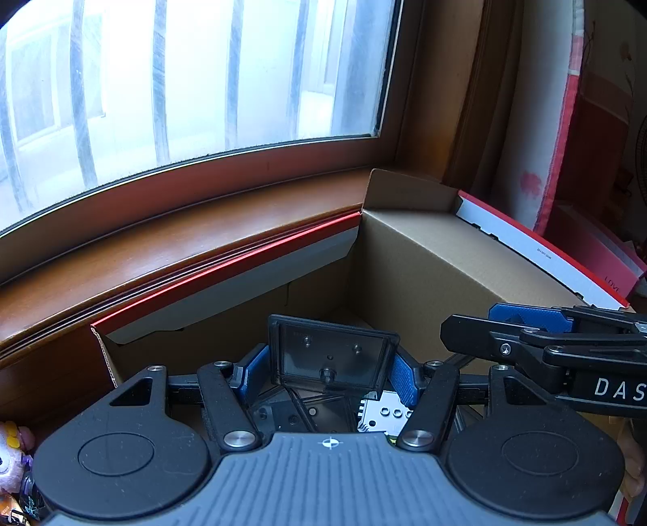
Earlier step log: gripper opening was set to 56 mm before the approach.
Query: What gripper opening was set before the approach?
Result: It was set to 56 mm.
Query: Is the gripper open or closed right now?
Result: It looks open, with the two sides spread apart.
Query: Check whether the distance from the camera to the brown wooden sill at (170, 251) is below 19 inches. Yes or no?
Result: Yes.
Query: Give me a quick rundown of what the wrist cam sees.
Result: An open cardboard box with red and white edges sits beside a wooden-framed window with bars outside. Black and blue gripper hardware fills the bottom of the frame, with a white piece with holes visible behind it. There's a small plush-looking item at the lower left and a pale curtain with red trim at the upper right.
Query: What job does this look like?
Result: Probably packing or unpacking a cardboard box.
